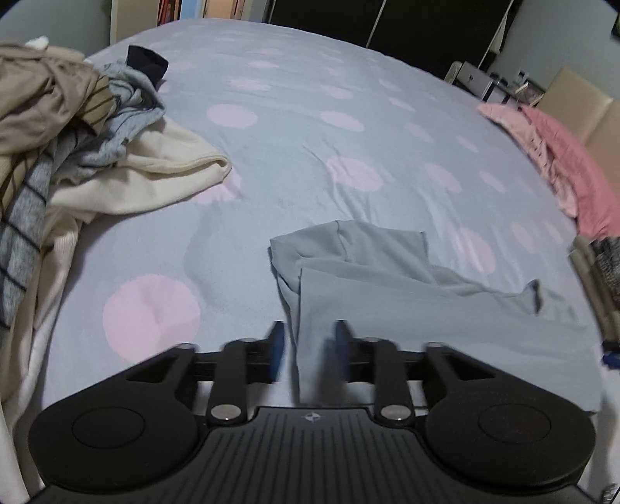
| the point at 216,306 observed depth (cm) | 19.2 |
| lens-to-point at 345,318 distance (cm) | 19.8 |
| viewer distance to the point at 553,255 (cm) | 40.7 |
